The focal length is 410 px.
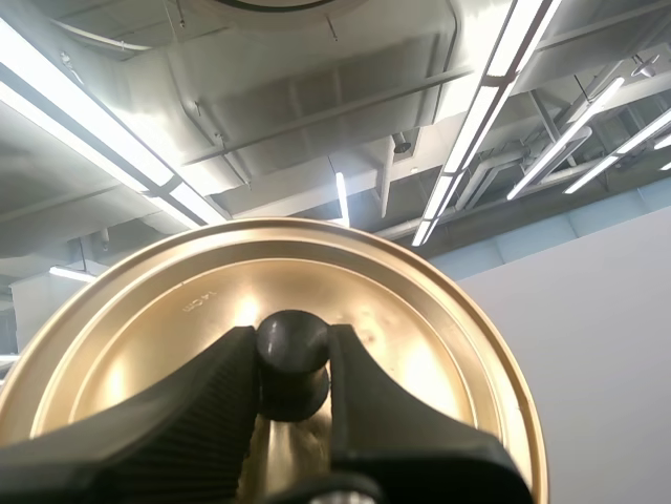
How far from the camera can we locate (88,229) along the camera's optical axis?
225.5 centimetres

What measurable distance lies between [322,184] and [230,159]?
1184 millimetres

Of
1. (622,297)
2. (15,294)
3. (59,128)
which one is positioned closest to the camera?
(622,297)

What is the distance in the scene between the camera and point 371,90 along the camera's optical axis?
1864 mm

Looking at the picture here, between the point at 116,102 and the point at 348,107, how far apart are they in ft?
3.21

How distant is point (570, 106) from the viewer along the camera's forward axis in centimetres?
345.8

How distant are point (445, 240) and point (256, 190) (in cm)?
250.7

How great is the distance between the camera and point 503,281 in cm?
51.4

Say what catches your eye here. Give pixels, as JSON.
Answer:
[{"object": "gold lid", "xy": [439, 348]}]

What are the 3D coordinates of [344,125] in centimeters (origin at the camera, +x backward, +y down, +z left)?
(-204.5, -62.6, -0.7)

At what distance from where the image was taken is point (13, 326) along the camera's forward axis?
3.38m

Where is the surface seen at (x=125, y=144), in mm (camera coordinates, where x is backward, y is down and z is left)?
(-1413, -370, 760)

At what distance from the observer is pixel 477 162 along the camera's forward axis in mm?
3607

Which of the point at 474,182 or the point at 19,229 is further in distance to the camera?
the point at 474,182

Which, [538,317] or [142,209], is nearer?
[538,317]

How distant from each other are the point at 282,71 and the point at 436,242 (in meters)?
3.36

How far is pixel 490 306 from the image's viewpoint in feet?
1.68

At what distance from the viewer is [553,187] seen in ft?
15.24
